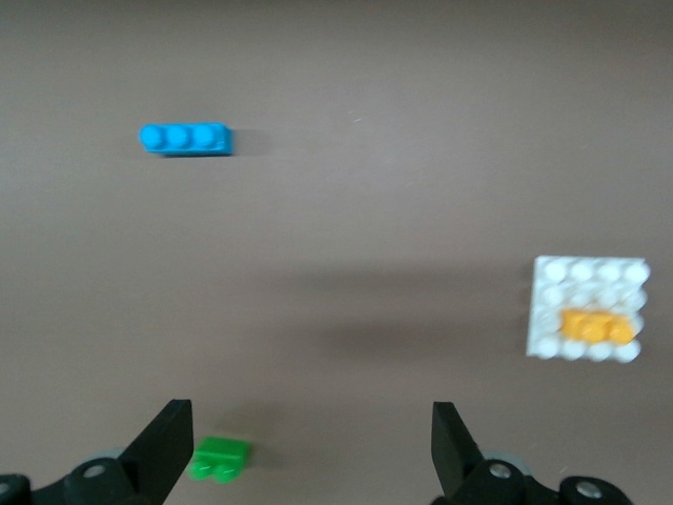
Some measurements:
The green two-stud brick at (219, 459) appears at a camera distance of 53.4 centimeters.
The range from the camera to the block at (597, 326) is 47.2 centimeters.
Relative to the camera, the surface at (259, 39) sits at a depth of 49.8 centimeters.
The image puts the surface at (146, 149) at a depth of 48.8 centimeters.
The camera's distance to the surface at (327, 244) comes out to 52.6 centimeters.
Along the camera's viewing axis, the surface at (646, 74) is 47.0 centimeters out.
